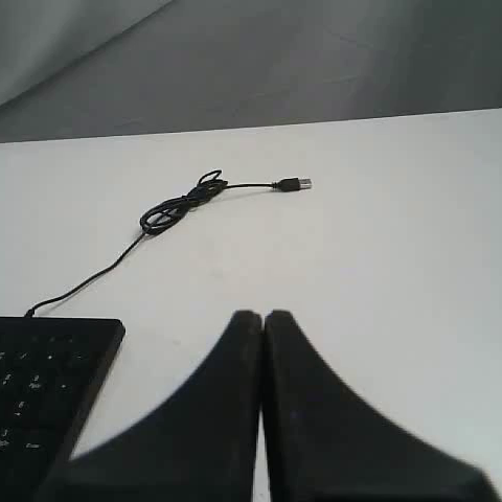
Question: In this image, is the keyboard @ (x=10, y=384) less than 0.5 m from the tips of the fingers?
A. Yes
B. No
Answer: A

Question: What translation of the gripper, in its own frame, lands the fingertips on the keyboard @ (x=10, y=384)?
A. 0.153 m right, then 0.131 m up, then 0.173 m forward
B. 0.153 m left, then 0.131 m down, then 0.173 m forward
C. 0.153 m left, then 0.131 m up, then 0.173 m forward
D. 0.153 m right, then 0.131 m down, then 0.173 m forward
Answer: B

